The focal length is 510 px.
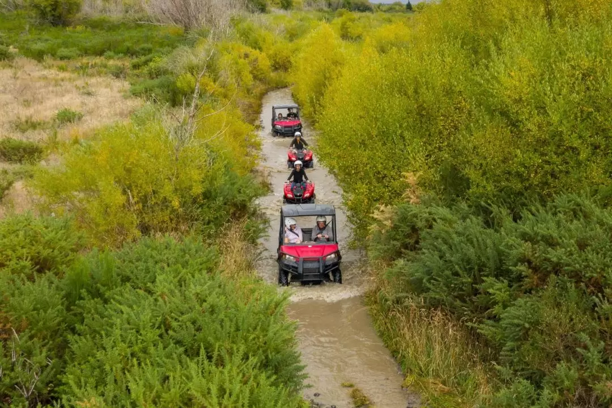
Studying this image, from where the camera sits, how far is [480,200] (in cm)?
1005

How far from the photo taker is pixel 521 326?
7402mm

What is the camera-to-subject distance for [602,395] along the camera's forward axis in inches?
243

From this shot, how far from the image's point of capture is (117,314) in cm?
614

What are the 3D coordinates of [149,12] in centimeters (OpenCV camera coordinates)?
(-1507, -1843, 4938)

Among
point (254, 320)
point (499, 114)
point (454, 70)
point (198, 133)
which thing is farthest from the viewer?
point (198, 133)

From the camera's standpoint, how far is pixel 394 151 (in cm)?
1202

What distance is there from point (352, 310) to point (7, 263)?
263 inches

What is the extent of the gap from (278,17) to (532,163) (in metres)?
51.0

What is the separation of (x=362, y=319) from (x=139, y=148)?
244 inches

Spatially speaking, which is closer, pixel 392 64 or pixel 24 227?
pixel 24 227

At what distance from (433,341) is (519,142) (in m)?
3.88

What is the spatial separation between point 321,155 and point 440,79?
3.92 meters

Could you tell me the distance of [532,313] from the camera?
7.28 m

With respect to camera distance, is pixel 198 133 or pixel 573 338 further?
pixel 198 133

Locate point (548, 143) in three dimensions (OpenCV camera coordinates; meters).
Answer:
(4.33, -1.08, 9.12)

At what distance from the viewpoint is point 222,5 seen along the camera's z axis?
4656cm

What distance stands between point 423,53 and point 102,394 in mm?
12107

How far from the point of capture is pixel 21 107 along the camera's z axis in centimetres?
2622

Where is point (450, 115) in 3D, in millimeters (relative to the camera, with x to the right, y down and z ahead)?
(3295, -2012, 11641)

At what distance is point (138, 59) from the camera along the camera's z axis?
3962cm

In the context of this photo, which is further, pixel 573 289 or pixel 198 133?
pixel 198 133

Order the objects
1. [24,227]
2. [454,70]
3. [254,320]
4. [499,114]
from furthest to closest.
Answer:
[454,70]
[499,114]
[24,227]
[254,320]
